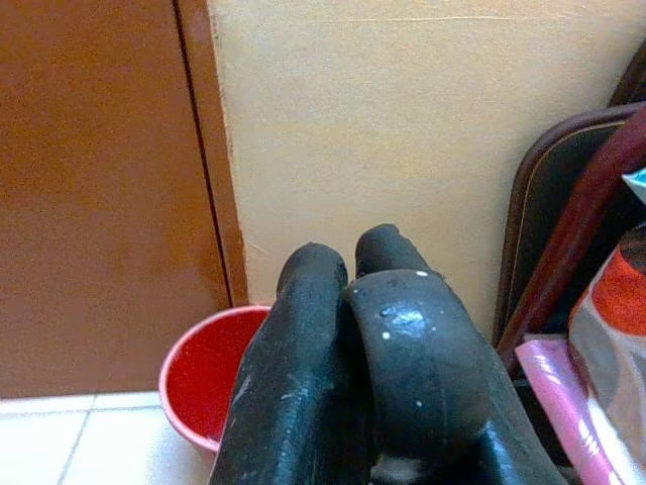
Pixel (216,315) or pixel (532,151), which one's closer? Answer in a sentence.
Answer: Pixel (532,151) is closer.
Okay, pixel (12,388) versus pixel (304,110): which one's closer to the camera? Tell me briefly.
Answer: Should be pixel (304,110).
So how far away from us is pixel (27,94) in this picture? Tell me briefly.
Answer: 20.0in or so.
